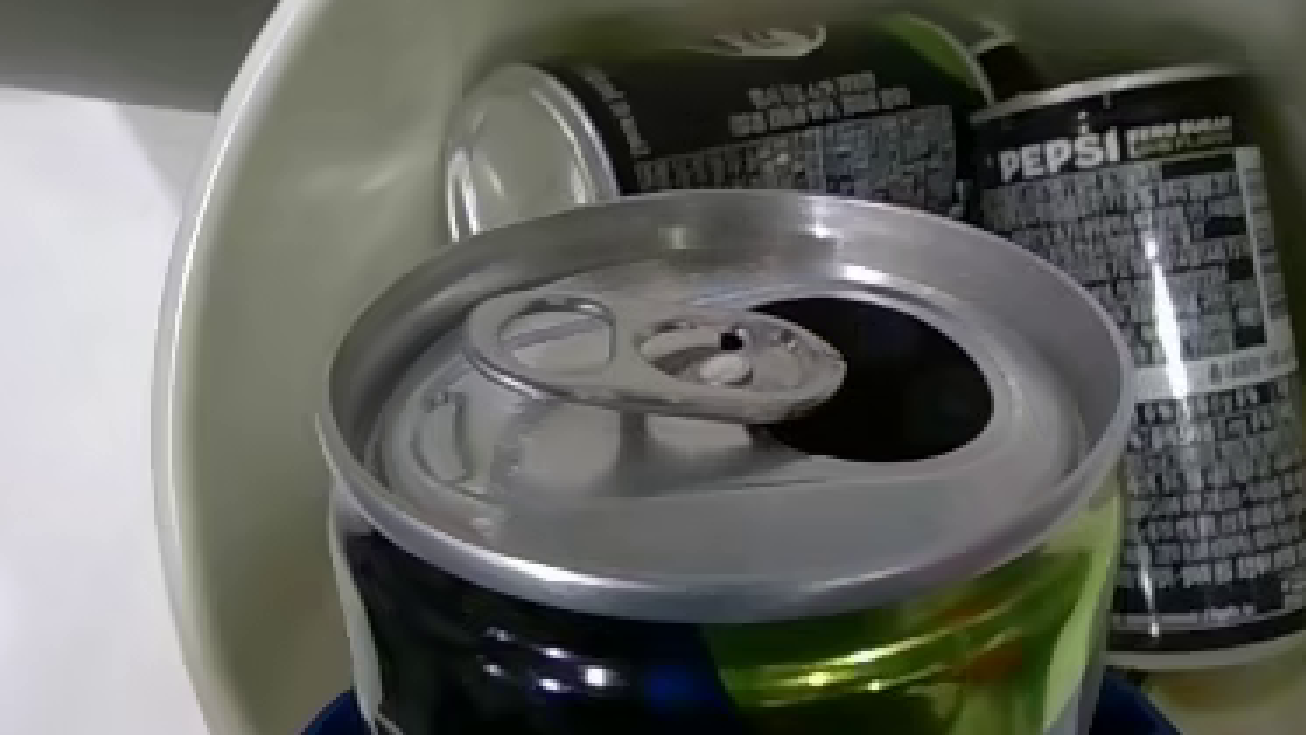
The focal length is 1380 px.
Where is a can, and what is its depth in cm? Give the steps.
Pixel: (1171, 204)
Endpoints: (1105, 77), (1206, 664)
Size in the image = √((1206 - 1105)² + (664 - 77)²) = 596 px
Real size ≈ 10.4 cm
Depth = focal length · real size / size in the image = 1380 · 10.4 / 596 = 24.1 cm
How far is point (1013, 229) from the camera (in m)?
0.25
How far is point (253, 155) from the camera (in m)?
0.21
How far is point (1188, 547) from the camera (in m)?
0.24
